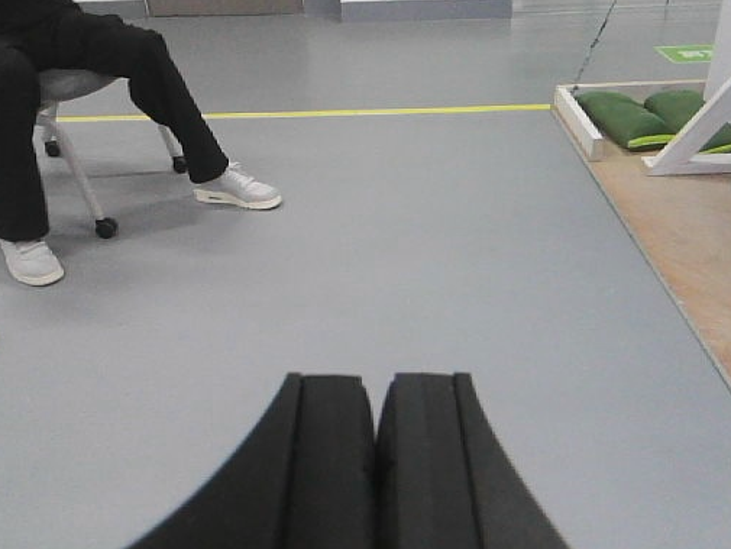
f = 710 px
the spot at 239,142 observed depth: 2.57 meters
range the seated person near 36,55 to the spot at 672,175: 1.81 meters
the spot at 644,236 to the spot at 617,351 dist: 0.49 meters
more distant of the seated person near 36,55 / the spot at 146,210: the spot at 146,210
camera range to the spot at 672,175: 2.17 meters
